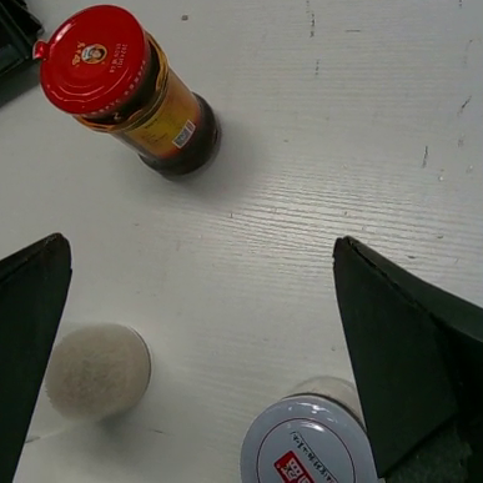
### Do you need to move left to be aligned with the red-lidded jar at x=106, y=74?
yes

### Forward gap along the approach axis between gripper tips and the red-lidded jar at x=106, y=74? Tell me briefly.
Around 130 millimeters forward.

